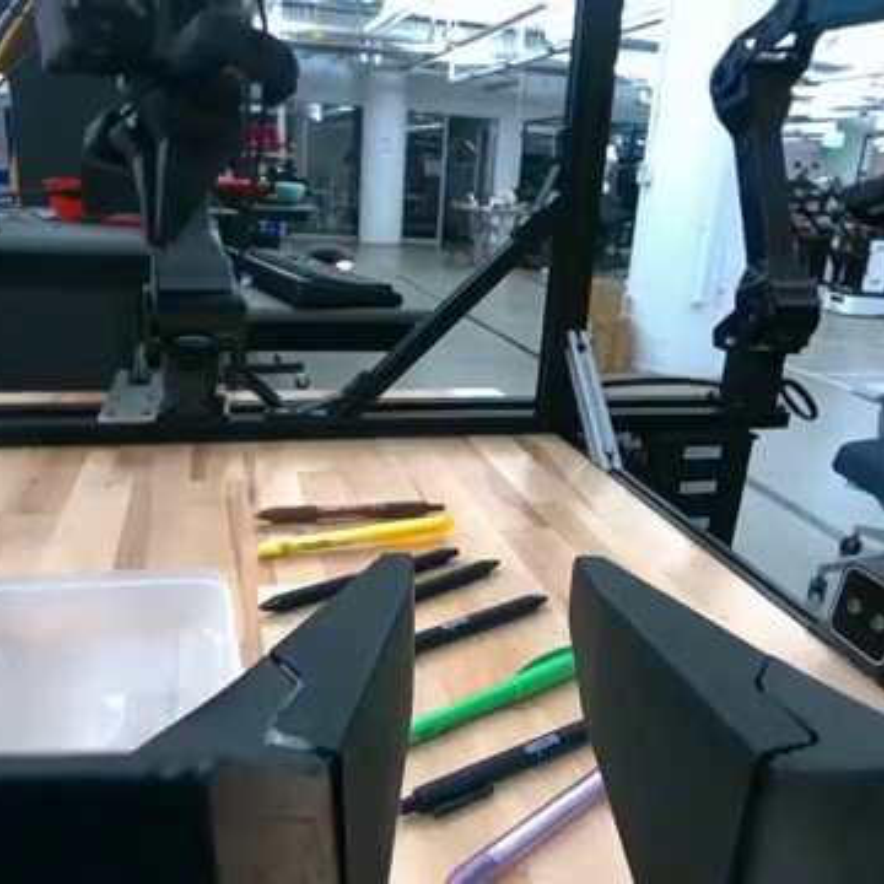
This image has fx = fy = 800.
Q: In the end effector's frame, what displacement reaches the green pen at (548, 671)?
A: right: 5.6 centimeters; down: 20.1 centimeters; forward: 26.2 centimeters
Q: Distance of the purple pen at (566, 809) from the gripper fingertips?
A: 26.5 centimeters
Q: How big is the gap between the gripper tips and the black pen at (455, 789)?
A: 26.8 centimeters
